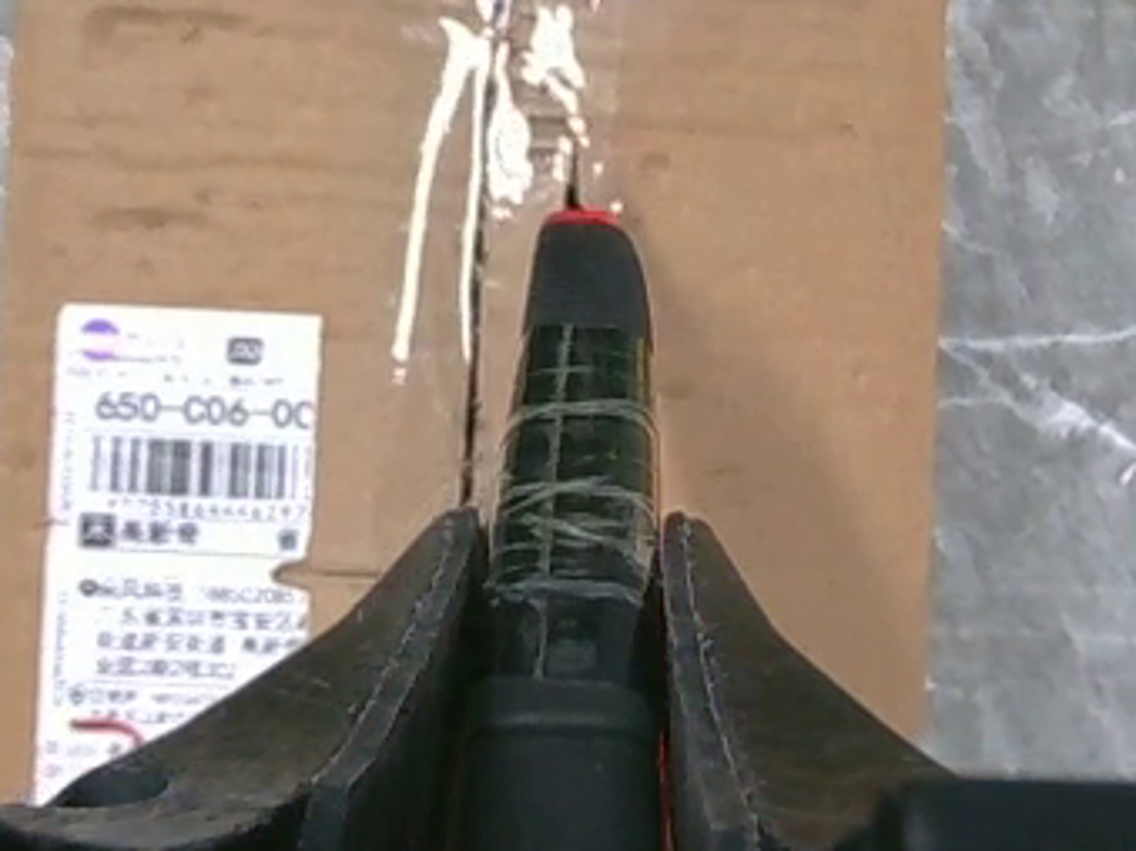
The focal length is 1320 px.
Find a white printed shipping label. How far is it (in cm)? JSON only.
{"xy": [185, 407], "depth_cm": 25.3}
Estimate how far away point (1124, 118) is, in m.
0.463
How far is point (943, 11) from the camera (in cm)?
26.7
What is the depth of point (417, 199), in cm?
25.5
